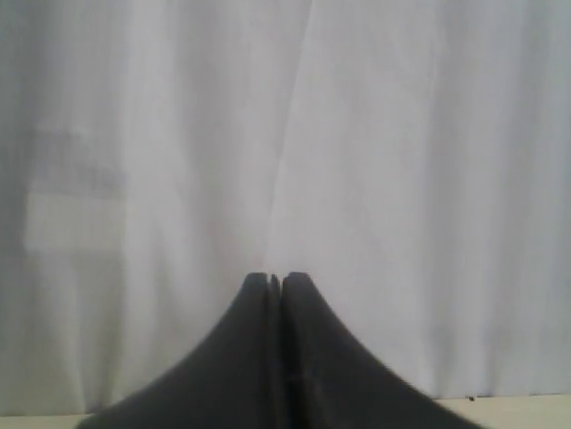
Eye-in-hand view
**Question:** What's the range from the camera to pixel (133, 46)?
A) 39 cm
B) 63 cm
**Answer:** B

**Question:** Would you say pixel (563, 120) sits under 40 cm away from the camera?
A) No
B) Yes
**Answer:** A

**Question:** How far away does pixel (484, 218) sit from the point where this was shot?
A) 224 cm
B) 83 cm
C) 136 cm
**Answer:** B

**Question:** pixel (187, 112) or pixel (310, 338) nearer to camera
A) pixel (310, 338)
B) pixel (187, 112)
**Answer:** A

**Question:** Estimate depth: pixel (121, 36).
A) 30 cm
B) 15 cm
C) 128 cm
D) 62 cm
**Answer:** D

**Question:** If I'm looking through this camera, how far away is pixel (275, 63)?
A) 69 cm
B) 124 cm
C) 38 cm
**Answer:** A

**Question:** Based on this photo, what's the distance between pixel (121, 36) and pixel (310, 338)?
A) 62 cm
B) 38 cm
**Answer:** A

